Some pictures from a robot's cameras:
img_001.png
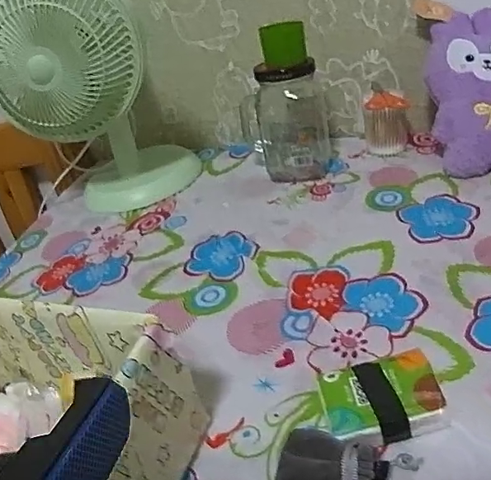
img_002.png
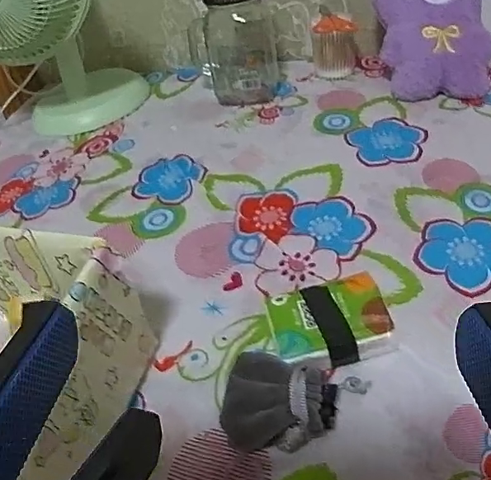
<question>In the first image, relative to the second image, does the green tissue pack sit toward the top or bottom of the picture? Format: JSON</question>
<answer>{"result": "bottom"}</answer>
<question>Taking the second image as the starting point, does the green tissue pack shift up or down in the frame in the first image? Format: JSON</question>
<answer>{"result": "down"}</answer>
